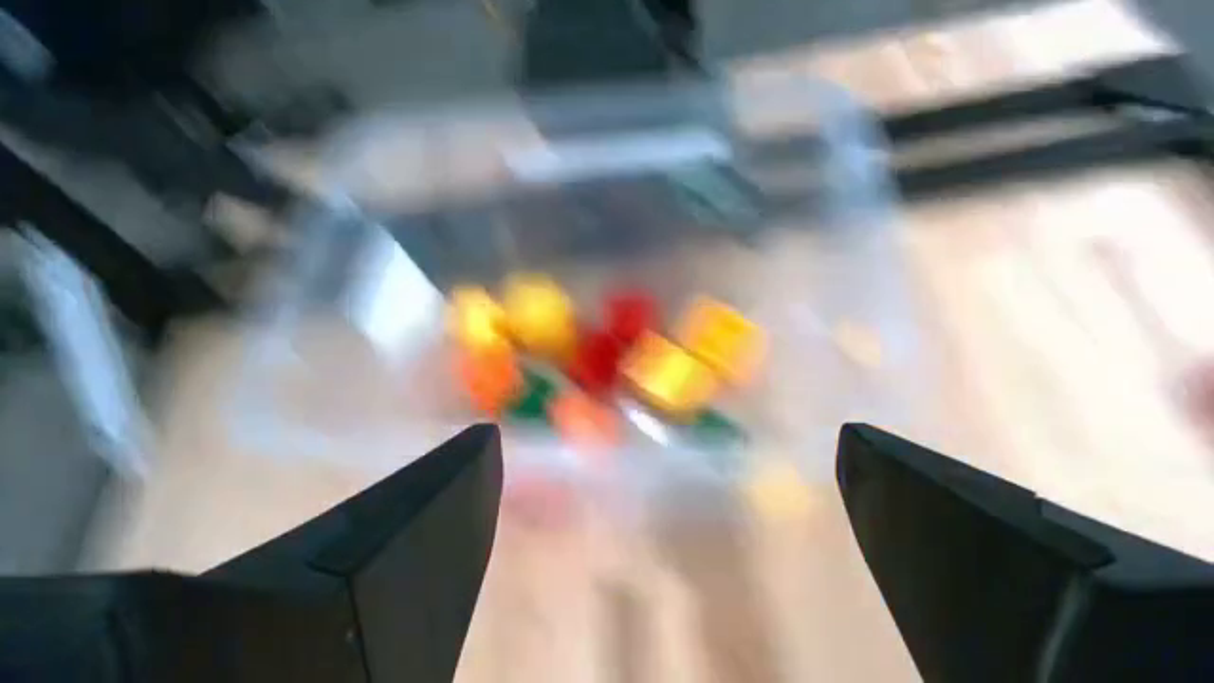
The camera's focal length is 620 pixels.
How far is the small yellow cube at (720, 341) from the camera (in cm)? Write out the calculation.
True span ≈ 3.6 cm
Endpoints: (705, 363), (740, 315)
Span in pixels = √((740 - 705)² + (363 - 315)²) = 59 px
Depth = focal length · true span / span in pixels = 620 · 3.6 / 59 = 37.8 cm
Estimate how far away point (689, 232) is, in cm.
43.5
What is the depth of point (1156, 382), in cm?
32.2
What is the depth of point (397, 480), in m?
0.082
